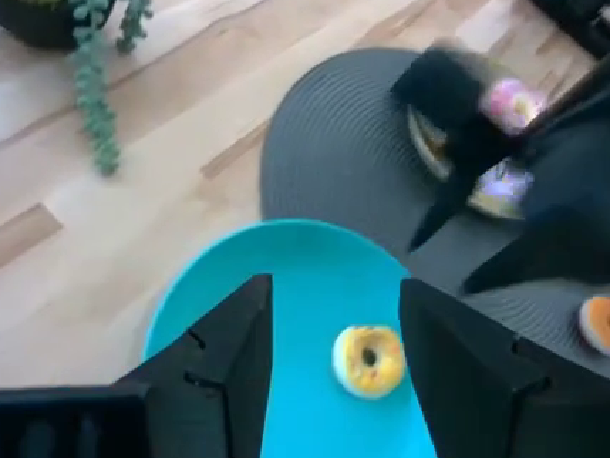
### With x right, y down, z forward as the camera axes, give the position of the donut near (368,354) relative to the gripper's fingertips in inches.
(1.3, 2.7, 7.3)

